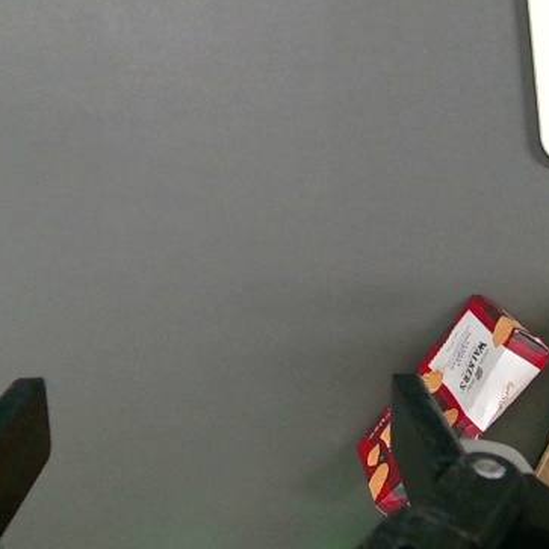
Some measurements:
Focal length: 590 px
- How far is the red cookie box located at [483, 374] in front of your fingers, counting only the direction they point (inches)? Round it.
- Estimated 13 inches.
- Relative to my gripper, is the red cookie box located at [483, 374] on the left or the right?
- Easy: right.
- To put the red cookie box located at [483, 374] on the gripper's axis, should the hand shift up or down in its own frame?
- Move the gripper down.
